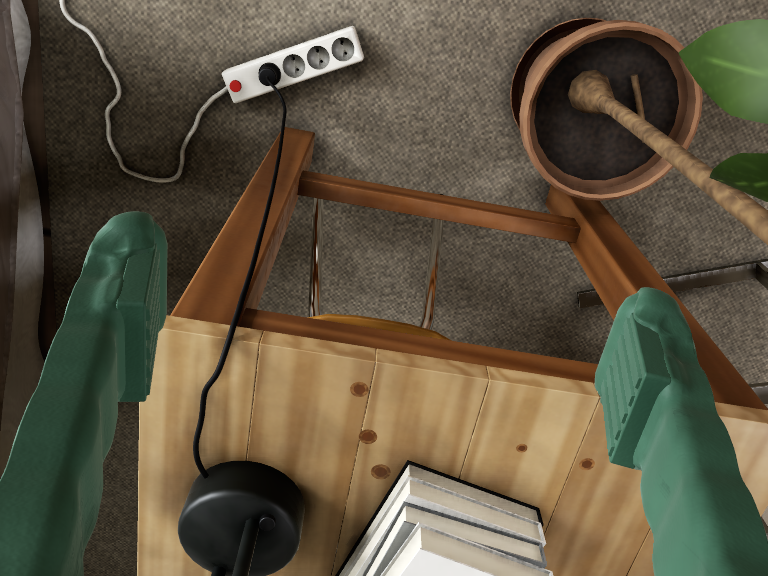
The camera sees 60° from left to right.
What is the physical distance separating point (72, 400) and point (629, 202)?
1.283 metres

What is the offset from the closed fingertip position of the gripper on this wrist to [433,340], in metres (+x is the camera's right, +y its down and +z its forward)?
(0.046, 0.047, 0.472)

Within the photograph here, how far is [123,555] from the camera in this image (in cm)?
172.4

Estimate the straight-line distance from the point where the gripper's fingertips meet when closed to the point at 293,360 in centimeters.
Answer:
39.7

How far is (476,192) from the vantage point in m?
1.260

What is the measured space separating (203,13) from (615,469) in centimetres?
96.2

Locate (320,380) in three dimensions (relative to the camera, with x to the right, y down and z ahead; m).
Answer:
(-0.055, 0.080, 0.571)

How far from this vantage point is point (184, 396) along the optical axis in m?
0.580

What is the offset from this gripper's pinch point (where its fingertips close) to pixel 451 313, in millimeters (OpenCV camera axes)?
(139, 48, 1205)

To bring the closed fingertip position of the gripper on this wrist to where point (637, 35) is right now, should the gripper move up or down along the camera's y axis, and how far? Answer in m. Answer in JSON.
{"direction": "up", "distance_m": 0.367}

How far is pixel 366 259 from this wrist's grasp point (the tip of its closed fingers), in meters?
1.153

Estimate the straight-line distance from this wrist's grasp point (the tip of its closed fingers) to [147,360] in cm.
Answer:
6.4

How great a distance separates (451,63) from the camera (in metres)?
1.153

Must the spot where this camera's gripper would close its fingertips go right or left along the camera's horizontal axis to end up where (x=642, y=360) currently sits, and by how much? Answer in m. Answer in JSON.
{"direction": "right", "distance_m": 0.055}

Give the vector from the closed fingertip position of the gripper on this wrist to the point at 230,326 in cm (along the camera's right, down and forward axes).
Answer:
(-13.0, 2.8, 37.7)

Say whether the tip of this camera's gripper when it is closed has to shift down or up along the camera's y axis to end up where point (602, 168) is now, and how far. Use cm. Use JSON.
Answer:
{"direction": "up", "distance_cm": 19.2}

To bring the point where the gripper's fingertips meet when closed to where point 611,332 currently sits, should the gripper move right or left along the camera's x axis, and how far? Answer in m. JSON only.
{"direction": "right", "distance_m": 0.058}

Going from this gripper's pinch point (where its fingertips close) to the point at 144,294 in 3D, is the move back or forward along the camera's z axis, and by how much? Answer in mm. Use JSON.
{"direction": "back", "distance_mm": 40}

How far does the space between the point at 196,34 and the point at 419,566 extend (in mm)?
957

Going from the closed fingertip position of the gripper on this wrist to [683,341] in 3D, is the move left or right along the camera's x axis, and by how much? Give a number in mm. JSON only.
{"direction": "right", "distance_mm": 70}
